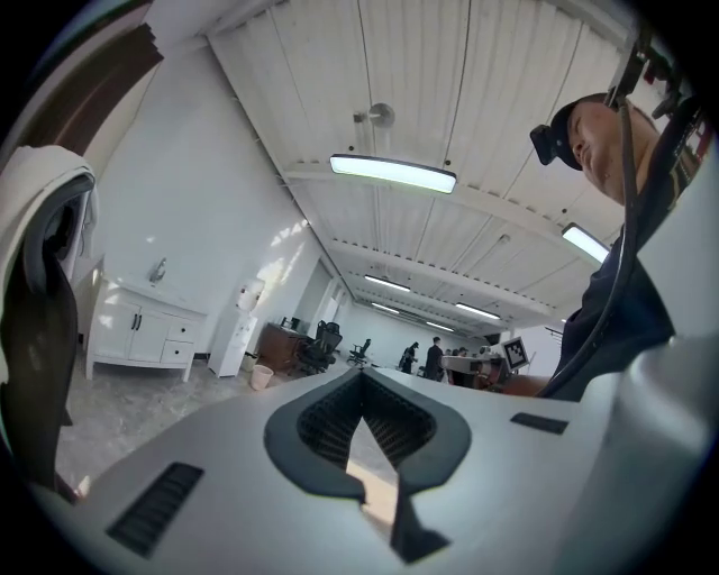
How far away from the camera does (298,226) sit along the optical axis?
3001mm

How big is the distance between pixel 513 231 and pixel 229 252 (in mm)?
3688

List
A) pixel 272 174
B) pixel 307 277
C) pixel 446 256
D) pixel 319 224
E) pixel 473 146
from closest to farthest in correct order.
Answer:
pixel 473 146 < pixel 272 174 < pixel 446 256 < pixel 319 224 < pixel 307 277

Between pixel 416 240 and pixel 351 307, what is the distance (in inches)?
123.91

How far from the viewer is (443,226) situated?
7.338ft

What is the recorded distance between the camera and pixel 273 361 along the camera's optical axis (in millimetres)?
2573

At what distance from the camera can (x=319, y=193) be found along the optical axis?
8.268ft

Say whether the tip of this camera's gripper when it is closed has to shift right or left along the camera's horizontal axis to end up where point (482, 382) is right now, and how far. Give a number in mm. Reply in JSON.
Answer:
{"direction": "right", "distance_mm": 285}

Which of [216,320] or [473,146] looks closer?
[473,146]

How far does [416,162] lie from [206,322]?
10.220 ft

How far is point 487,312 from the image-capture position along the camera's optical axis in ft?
11.774

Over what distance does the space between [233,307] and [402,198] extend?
2796 mm

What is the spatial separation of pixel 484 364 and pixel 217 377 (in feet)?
8.238

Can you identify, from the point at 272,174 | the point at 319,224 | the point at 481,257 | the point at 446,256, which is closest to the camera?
the point at 272,174

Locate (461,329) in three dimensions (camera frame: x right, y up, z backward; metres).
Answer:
(3.141, -1.362, -4.688)

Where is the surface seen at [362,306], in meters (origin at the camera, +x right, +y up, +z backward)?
(0.100, -0.645, -5.279)

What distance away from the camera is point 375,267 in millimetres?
4327

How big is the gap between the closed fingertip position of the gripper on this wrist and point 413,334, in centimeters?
502.8

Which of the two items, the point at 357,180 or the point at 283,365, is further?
the point at 283,365

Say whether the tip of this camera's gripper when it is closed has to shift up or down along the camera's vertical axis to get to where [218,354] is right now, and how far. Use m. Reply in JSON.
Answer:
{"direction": "down", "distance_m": 0.795}

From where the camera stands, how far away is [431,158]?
1.412 metres

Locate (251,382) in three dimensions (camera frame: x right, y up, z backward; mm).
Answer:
(-1403, -1263, -1814)

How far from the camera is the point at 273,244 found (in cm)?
256.2

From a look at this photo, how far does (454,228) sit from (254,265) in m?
2.981

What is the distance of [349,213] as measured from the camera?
9.110 feet

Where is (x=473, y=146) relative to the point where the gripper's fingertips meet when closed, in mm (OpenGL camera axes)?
(1034, 1323, -1000)

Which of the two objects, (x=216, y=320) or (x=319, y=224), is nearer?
(x=216, y=320)
